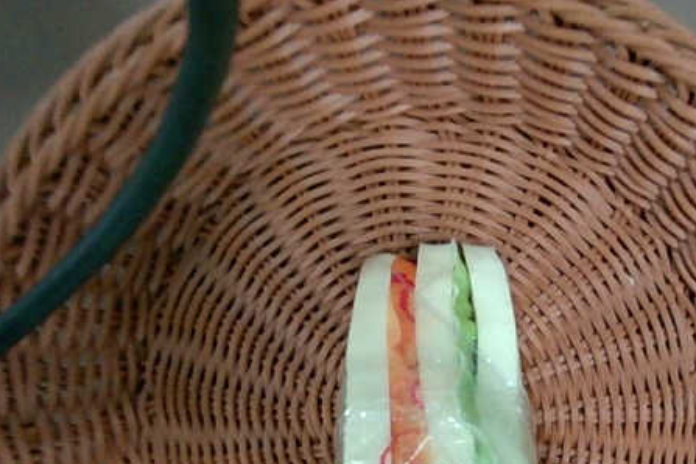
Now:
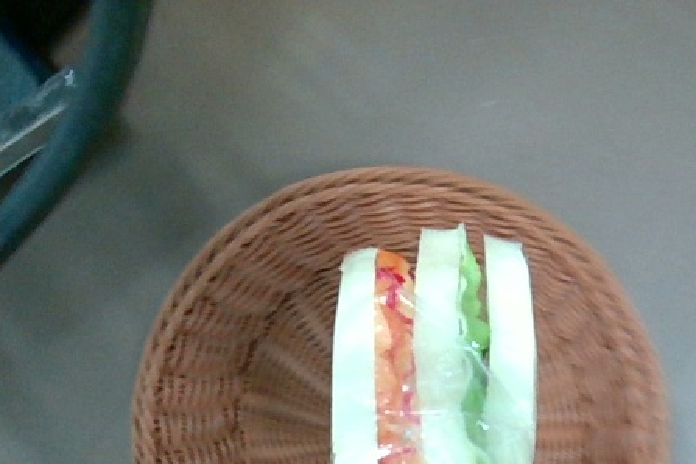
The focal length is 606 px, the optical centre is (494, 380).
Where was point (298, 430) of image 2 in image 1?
[243, 402]
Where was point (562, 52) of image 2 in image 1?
out of view
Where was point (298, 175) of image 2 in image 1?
out of view
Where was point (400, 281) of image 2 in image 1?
moved
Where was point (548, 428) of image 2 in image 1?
[651, 431]
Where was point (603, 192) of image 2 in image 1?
out of view
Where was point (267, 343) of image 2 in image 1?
[199, 254]
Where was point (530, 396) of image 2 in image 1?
moved
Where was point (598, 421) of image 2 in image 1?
out of view
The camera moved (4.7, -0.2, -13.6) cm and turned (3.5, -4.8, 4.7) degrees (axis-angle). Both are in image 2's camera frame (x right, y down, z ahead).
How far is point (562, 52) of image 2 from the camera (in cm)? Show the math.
In image 1: out of view, so can't triangulate
Depth by eye ~ 35.6 cm
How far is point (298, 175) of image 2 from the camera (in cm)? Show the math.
In image 1: out of view, so can't triangulate
Depth by eye ~ 37.5 cm
